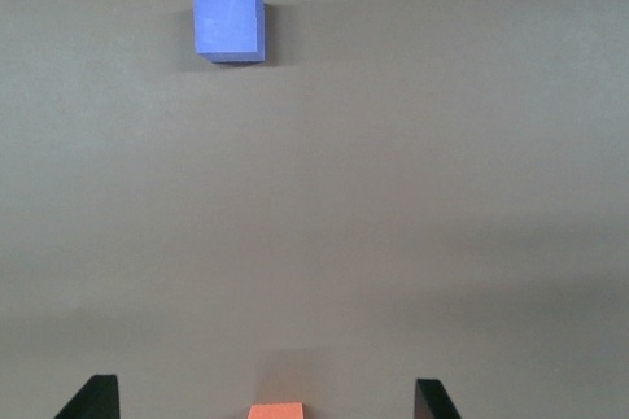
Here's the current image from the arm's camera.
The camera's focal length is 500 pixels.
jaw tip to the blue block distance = 0.392m.
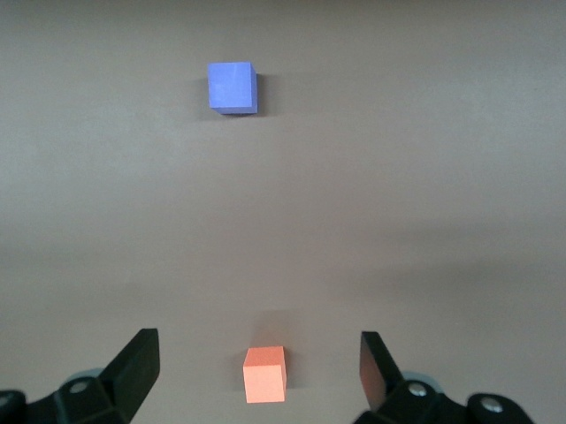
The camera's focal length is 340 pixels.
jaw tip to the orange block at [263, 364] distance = 0.411m.
